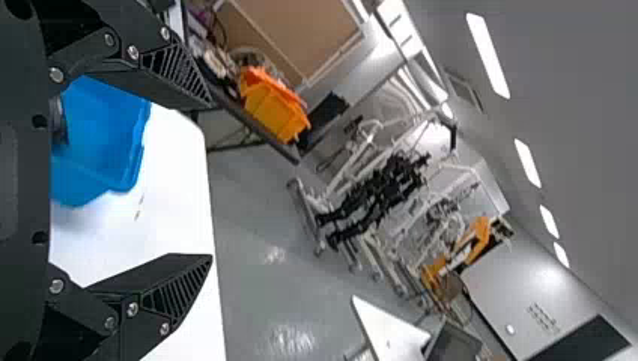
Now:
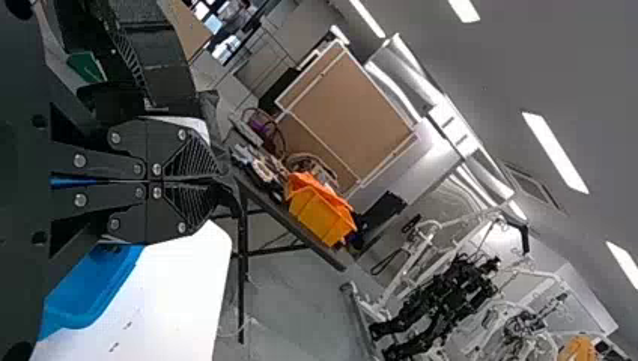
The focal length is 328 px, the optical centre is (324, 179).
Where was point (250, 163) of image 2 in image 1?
[201, 56]
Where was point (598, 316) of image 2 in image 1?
[496, 200]
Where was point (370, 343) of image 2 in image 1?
[316, 230]
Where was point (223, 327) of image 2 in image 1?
hidden
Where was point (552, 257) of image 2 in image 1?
[471, 154]
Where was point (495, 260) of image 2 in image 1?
[427, 156]
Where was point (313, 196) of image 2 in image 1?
[268, 92]
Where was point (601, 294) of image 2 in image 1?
[502, 183]
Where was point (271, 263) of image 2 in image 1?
[223, 161]
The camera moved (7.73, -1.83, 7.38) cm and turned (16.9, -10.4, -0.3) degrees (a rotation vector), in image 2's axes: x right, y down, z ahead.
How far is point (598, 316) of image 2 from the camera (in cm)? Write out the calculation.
In image 1: (496, 200)
Lens distortion: small
With the camera's turn undone = (496, 200) rotated by (-16.9, 10.4, 0.3) degrees = (598, 313)
Parallax in y = 313 − 316 = -3 px, too small to triangulate
Estimated depth ≈ 598.3 cm
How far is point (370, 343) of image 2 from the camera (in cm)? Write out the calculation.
In image 1: (316, 230)
Lens distortion: small
With the camera's turn undone = (316, 230) rotated by (-16.9, 10.4, 0.3) degrees = (378, 339)
Parallax in x = 378 − 370 = 8 px, too small to triangulate
Estimated depth ≈ 285.2 cm
